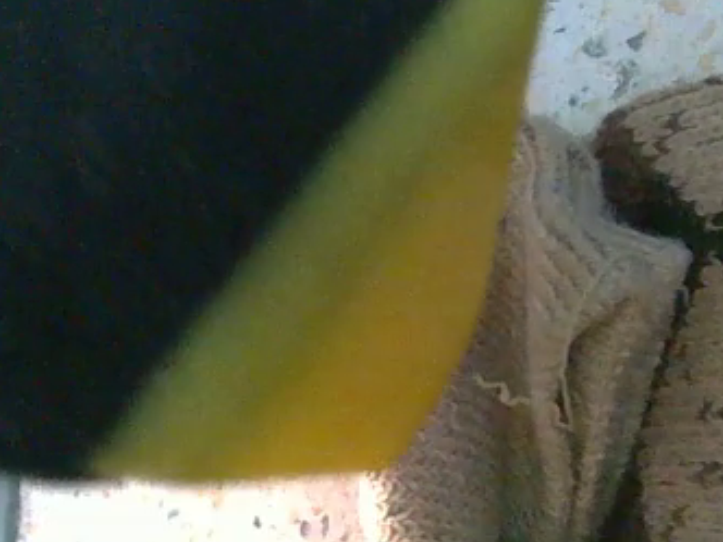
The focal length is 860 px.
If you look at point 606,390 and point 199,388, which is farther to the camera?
point 606,390

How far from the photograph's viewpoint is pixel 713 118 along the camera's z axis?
89 millimetres

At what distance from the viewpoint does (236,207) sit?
0.127ft

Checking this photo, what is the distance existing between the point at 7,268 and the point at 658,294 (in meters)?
0.064

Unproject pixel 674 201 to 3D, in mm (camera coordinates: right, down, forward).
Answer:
(34, -8, 90)

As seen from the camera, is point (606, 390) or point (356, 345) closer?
point (356, 345)

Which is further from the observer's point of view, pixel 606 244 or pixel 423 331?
pixel 606 244

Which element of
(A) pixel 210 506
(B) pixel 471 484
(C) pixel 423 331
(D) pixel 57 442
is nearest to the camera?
(D) pixel 57 442

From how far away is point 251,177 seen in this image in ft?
0.128

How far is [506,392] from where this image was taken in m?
0.083

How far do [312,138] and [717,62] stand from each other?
80 millimetres

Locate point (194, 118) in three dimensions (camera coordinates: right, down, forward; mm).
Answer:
(-7, -6, 37)

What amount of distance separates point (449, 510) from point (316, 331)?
4.2cm

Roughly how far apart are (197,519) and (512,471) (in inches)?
2.97

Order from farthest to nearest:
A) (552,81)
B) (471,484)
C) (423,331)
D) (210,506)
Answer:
(210,506), (552,81), (471,484), (423,331)

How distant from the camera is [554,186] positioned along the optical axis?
84 mm

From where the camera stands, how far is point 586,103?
114 millimetres

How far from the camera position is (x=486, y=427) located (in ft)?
0.269

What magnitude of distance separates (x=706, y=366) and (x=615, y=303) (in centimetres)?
1.3

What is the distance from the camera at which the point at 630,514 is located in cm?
8.6

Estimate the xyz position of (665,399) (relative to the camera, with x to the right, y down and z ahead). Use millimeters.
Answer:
(32, 13, 86)

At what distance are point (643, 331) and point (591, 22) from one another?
2.13 inches

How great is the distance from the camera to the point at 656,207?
0.299 ft
